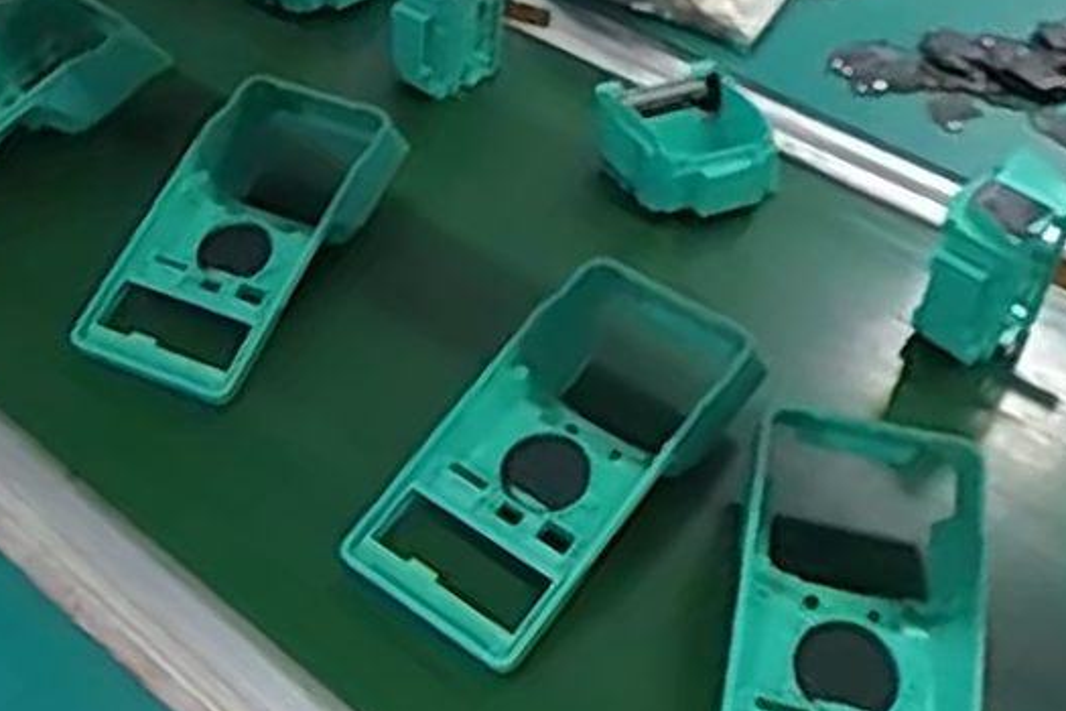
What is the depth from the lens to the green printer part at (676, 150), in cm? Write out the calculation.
Opposite edges: (596, 142), (776, 143)
Real span across the line of sight ~ 9.2 cm
Apparent span = sqrt((776 - 596)**2 + (143 - 142)**2) = 180 px
Focal length ~ 1440 px
Depth = focal length * real span / apparent span = 1440 * 9.2 / 180 = 73.6 cm
